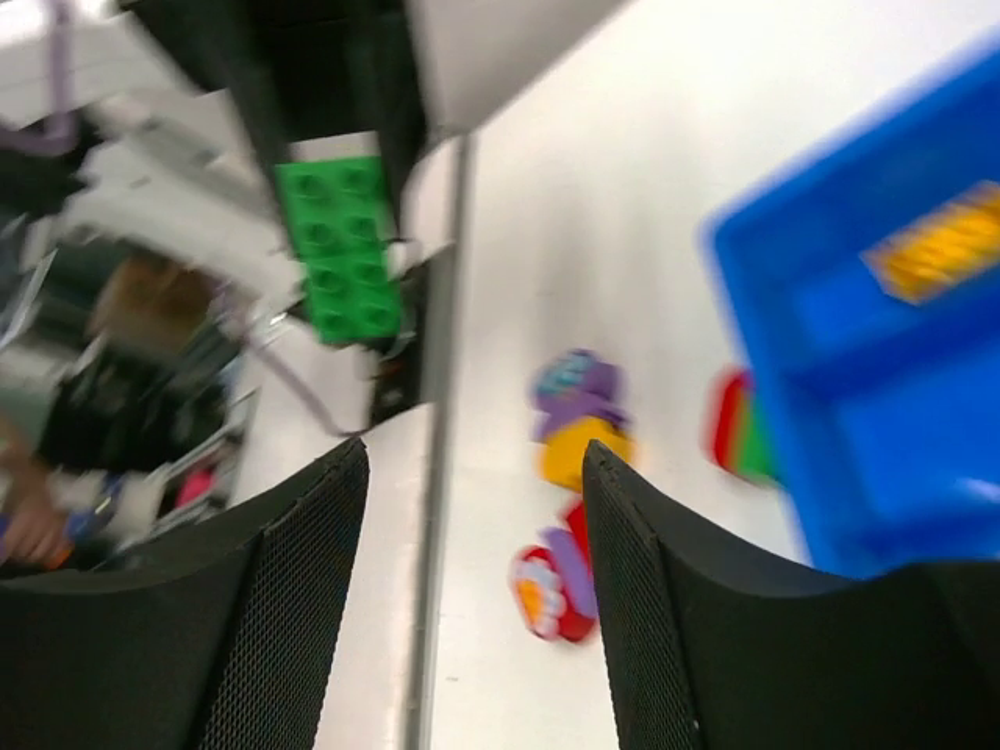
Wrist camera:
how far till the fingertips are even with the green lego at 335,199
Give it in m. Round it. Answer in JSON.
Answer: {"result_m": 0.10}
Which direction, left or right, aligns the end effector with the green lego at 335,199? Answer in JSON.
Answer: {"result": "left"}
